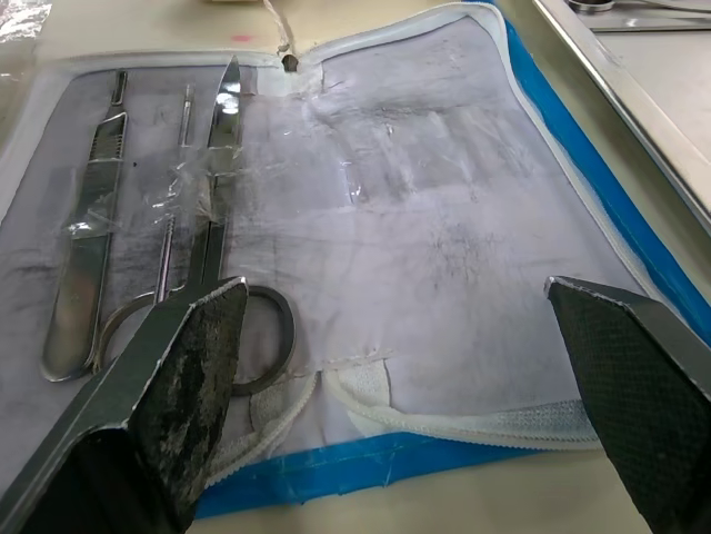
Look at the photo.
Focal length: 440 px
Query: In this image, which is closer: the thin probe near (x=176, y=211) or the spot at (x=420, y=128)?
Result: thin probe near (x=176, y=211)
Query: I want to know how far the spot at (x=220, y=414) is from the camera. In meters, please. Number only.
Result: 0.079
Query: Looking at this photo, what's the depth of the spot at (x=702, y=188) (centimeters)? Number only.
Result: 11.5
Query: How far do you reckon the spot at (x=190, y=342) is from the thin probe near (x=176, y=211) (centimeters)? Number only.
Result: 6.0
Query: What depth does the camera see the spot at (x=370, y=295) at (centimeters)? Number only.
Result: 10.5
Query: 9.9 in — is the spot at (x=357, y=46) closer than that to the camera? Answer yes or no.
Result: Yes
